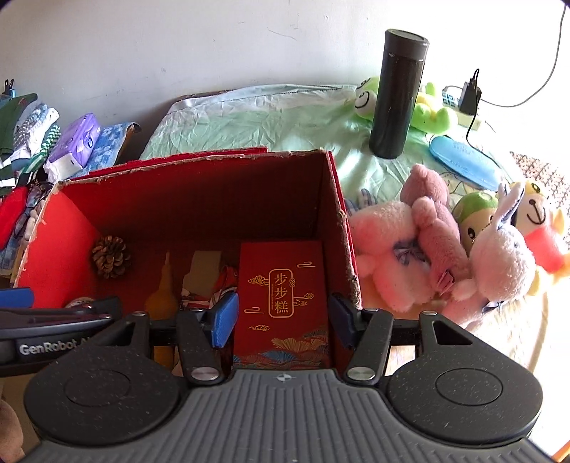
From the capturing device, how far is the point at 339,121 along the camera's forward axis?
45.6cm

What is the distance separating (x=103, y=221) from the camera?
0.28 meters

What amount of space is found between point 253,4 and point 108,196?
46.7 centimetres

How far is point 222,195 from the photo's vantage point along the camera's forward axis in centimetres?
25.3

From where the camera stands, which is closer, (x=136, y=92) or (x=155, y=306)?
(x=155, y=306)

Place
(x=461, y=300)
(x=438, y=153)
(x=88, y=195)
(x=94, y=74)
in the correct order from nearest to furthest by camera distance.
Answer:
(x=461, y=300)
(x=88, y=195)
(x=438, y=153)
(x=94, y=74)

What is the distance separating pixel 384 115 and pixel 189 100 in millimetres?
423

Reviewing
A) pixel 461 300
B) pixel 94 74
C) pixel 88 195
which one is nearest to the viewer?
pixel 461 300

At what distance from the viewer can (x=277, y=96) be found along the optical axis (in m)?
0.51

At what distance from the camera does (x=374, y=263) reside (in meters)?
0.26

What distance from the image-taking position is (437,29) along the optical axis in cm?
39.6

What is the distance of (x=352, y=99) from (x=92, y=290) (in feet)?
1.84

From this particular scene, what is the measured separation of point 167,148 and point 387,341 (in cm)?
47.6

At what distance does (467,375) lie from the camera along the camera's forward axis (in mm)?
47

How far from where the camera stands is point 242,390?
0.05 metres

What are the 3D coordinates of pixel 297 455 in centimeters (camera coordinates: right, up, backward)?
(0.2, -3.8, -3.3)

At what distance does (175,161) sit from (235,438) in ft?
0.73

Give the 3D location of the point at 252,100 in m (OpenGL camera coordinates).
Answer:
(-0.071, 0.271, -0.504)

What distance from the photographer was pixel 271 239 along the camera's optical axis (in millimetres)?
319

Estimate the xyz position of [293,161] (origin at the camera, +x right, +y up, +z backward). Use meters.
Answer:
(0.007, 0.059, -0.221)

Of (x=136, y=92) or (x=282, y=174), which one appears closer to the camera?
(x=282, y=174)

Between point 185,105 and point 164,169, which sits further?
point 185,105

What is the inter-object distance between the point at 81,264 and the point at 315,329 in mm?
281
